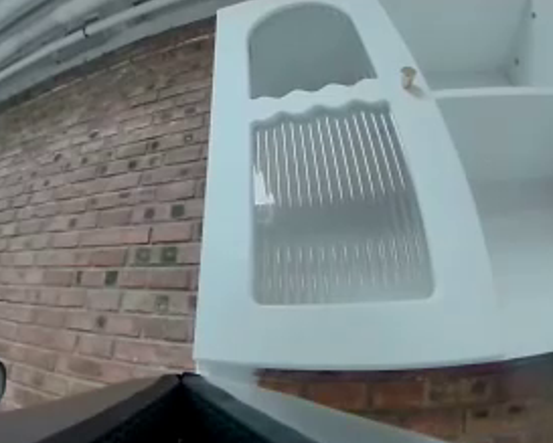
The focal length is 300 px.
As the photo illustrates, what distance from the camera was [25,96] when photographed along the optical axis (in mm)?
1220

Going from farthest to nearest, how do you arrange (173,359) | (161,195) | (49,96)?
(49,96) > (161,195) > (173,359)

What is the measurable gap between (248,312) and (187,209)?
506 millimetres

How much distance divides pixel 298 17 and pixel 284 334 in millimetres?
556

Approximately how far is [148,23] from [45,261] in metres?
1.138

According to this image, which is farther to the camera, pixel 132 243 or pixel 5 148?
pixel 5 148

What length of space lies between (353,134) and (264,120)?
4.78 inches

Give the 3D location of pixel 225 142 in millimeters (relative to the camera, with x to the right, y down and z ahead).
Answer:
(-66, -108, 406)

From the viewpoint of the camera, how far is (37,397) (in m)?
0.567

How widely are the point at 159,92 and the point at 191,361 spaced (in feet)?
2.932

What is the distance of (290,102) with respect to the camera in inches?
16.62

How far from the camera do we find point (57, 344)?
24.67 inches

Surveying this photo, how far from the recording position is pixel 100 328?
2.098 feet

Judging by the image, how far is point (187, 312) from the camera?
2.108 ft

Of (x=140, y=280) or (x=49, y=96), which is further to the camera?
(x=49, y=96)

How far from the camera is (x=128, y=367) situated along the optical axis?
0.596m

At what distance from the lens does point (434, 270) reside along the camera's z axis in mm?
304

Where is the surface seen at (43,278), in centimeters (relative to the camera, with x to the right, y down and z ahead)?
(-67.3, 17.5, 71.6)

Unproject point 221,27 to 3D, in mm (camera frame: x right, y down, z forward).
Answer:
(-88, -381, 535)

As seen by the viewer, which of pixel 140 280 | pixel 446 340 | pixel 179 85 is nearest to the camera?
pixel 446 340

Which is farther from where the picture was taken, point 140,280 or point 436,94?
point 140,280

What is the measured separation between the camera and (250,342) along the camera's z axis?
29.5 cm

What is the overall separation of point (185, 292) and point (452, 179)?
1.818ft
